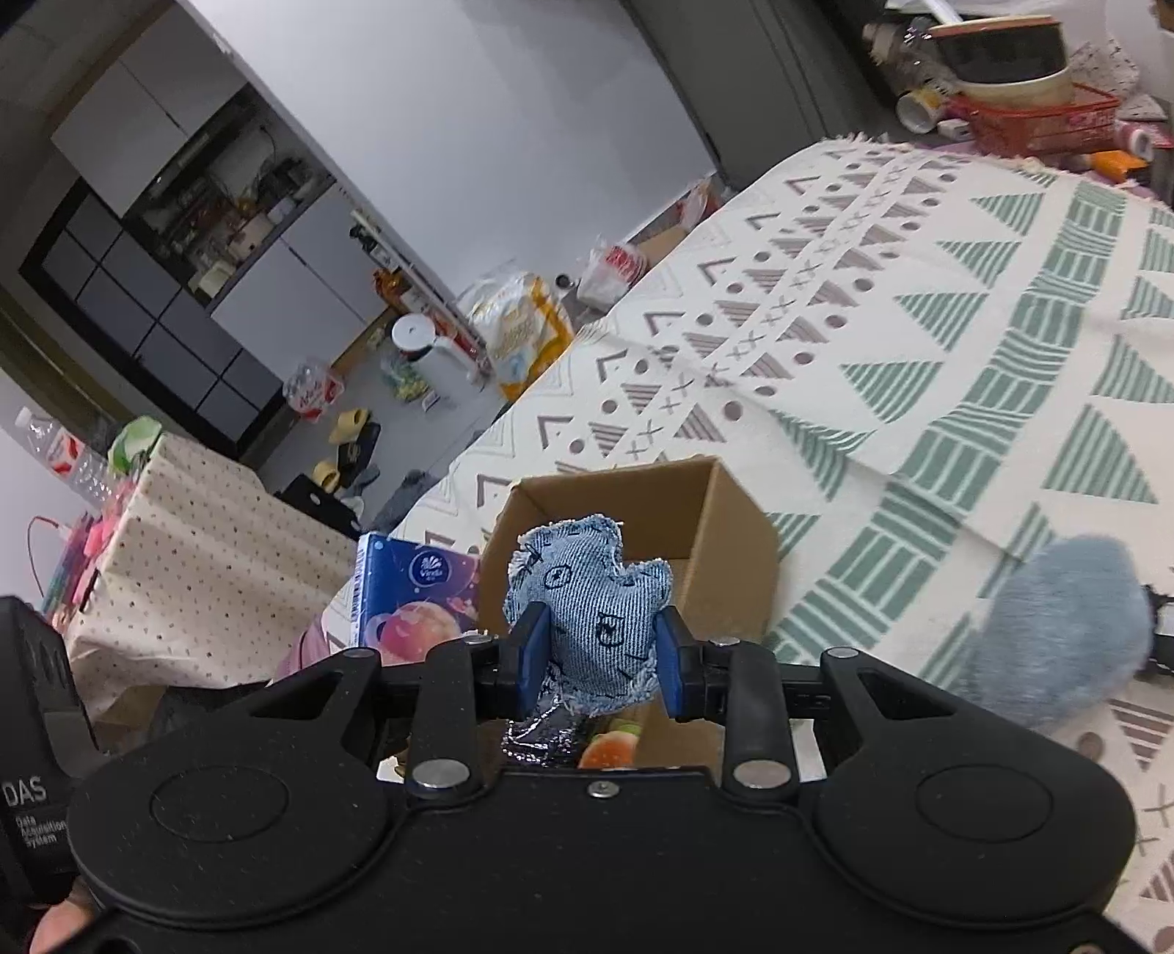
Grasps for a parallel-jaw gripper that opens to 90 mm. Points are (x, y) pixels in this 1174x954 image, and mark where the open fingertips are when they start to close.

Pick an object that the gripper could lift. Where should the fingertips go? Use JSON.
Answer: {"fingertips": [[784, 449], [810, 409]]}

